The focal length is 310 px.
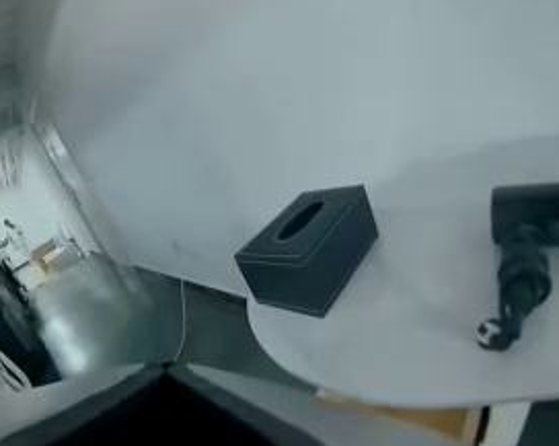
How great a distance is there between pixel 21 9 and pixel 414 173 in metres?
2.729

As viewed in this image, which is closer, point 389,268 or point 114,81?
point 389,268

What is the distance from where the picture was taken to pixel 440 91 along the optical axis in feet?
2.161

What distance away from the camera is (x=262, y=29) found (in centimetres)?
80.3

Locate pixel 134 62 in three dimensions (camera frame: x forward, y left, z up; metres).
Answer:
(1.189, 0.601, 0.733)

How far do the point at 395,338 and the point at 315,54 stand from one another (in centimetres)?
69.0

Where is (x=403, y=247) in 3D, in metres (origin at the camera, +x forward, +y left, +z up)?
(0.485, -0.187, -0.036)

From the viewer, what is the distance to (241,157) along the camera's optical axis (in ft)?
3.755

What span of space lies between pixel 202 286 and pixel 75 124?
5.302 ft

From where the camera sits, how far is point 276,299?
17.62 inches

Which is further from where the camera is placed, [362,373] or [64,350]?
[64,350]

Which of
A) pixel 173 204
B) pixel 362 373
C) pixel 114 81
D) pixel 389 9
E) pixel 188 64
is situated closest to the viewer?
pixel 362 373

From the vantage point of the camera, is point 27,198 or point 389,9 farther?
point 27,198

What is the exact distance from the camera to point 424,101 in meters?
0.690

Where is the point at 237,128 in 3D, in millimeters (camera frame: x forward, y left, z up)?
(1076, 136, 333)

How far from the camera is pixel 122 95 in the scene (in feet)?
4.558

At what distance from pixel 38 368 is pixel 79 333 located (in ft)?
1.572

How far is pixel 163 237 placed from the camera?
2036 millimetres

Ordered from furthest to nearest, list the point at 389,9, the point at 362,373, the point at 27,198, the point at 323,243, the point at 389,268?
1. the point at 27,198
2. the point at 389,9
3. the point at 389,268
4. the point at 323,243
5. the point at 362,373

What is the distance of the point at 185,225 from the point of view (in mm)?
1720

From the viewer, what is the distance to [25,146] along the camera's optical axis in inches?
127.80

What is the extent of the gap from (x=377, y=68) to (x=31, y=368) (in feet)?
8.271

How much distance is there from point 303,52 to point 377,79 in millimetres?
203
